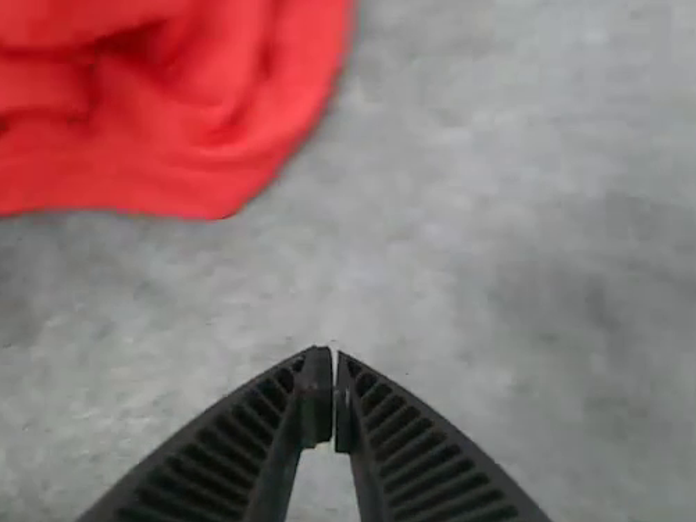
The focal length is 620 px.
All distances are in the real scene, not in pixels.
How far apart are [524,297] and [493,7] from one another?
0.423ft

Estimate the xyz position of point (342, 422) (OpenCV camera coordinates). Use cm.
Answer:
(-0.1, 3.1, 12.1)

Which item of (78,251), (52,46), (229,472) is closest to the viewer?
(229,472)

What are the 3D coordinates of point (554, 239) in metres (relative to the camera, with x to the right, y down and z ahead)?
(0.094, -0.010, 0.280)

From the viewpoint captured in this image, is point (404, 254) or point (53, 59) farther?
point (404, 254)

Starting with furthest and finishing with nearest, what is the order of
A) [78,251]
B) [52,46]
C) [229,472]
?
[78,251] → [52,46] → [229,472]

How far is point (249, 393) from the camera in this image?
0.116 metres

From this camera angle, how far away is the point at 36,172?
250 millimetres

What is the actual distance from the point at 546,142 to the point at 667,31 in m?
0.077

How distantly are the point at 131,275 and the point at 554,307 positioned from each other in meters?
0.185

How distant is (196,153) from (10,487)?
0.517ft

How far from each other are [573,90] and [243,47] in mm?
145

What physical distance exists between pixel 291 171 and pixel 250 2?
6.7cm

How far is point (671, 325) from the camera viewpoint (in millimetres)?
287

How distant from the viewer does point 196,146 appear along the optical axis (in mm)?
251

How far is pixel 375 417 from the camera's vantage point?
112 mm

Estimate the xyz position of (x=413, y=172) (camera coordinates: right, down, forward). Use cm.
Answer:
(2.9, -3.9, 27.2)

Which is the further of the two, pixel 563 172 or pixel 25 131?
pixel 563 172

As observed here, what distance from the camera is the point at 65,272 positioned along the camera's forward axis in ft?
0.854

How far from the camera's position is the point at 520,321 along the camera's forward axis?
11.05 inches

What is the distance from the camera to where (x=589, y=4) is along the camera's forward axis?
278 millimetres

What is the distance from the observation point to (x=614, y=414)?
0.287 metres

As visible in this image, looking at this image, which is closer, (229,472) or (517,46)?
(229,472)
